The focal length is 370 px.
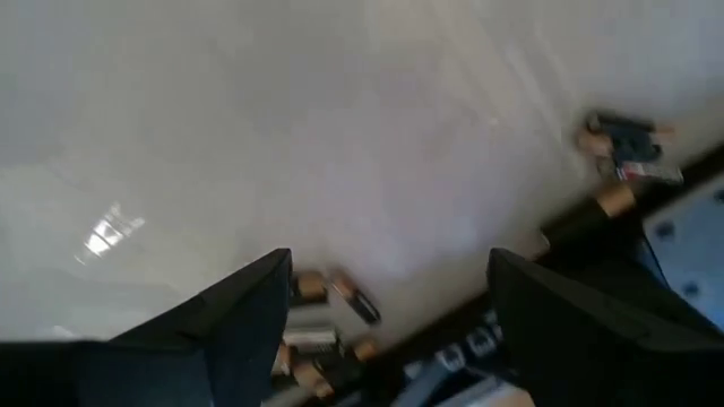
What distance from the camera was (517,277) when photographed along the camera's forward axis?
0.092 meters

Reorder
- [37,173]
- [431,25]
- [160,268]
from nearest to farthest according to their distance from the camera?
[431,25] < [37,173] < [160,268]

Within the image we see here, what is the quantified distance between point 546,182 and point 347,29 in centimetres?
13.2

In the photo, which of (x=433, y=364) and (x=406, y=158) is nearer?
(x=406, y=158)

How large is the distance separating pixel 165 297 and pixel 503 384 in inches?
8.93

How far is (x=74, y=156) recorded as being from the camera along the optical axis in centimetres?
17.7

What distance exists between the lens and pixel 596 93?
178mm

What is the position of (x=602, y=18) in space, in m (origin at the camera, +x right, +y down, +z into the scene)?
(0.109, -0.082, 0.163)

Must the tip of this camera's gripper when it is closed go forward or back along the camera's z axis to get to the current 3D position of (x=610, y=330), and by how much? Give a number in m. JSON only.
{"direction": "back", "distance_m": 0.046}

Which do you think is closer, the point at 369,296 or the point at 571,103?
the point at 571,103

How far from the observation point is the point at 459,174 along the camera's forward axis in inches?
7.66

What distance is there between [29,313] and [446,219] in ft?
0.838

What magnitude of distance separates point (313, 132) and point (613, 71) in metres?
0.147

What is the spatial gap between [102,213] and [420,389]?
8.50 inches

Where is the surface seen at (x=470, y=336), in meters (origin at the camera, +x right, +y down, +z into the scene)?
(0.068, 0.082, 0.226)

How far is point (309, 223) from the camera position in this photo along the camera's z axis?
20.3 cm

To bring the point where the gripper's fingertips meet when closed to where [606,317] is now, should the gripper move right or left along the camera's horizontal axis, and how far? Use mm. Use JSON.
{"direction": "right", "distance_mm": 34}

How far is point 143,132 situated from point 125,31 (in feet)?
0.146

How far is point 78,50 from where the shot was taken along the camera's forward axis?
0.155 m

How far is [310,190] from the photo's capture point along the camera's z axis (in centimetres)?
19.3

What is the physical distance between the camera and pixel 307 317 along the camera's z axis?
22.8 cm

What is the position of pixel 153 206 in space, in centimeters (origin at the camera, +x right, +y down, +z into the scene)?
(-10.8, 0.2, 19.2)

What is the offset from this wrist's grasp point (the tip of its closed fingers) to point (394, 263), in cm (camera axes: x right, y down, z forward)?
(1.0, 1.8, 11.0)

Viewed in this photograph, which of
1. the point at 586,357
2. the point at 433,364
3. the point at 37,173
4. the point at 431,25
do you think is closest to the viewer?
the point at 586,357

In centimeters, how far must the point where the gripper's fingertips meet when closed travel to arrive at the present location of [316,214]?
9.8

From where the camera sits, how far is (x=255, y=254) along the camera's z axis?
0.690 feet

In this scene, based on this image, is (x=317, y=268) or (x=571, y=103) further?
(x=317, y=268)
